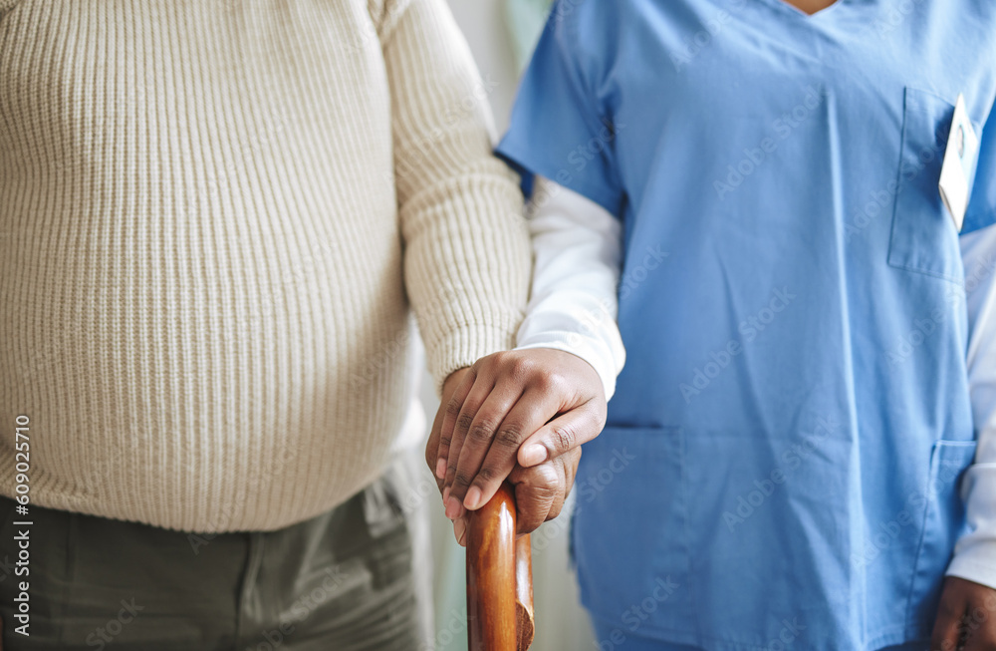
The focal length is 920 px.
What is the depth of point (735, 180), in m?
0.740
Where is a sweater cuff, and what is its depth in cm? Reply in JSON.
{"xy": [466, 348], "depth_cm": 69.6}
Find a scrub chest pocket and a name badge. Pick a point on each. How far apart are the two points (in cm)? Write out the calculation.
Scrub chest pocket: at (922, 193), depth ≈ 73.3 cm
Name badge: at (959, 164), depth ≈ 72.0 cm
Offset across the image ≈ 3.1 cm
Depth offset = 73.3 − 72.0 = 1.3 cm
Total distance = √(offset across the image² + depth offset²) = √(3.1² + 1.3²) = 3.4 cm
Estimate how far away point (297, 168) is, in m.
0.746
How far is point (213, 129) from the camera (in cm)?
73.0
